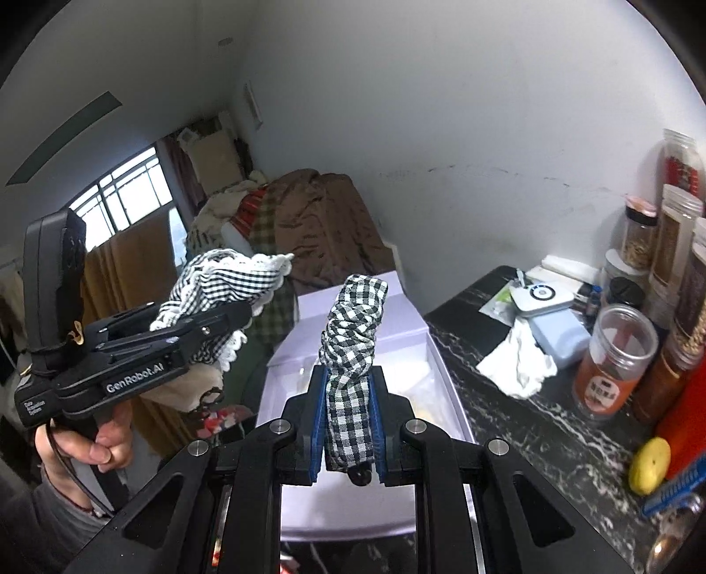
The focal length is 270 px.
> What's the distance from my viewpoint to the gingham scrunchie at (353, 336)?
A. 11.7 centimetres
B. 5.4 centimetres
A. 11.7 centimetres
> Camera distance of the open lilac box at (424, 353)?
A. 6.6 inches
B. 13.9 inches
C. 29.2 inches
B. 13.9 inches
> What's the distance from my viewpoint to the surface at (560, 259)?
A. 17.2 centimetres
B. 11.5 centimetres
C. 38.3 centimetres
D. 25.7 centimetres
C. 38.3 centimetres
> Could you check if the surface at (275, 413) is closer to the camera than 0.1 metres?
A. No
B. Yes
A. No
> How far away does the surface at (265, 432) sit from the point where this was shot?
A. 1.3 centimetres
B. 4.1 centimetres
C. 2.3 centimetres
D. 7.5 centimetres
D. 7.5 centimetres
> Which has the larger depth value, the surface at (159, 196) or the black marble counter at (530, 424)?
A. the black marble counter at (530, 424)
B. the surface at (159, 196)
B. the surface at (159, 196)
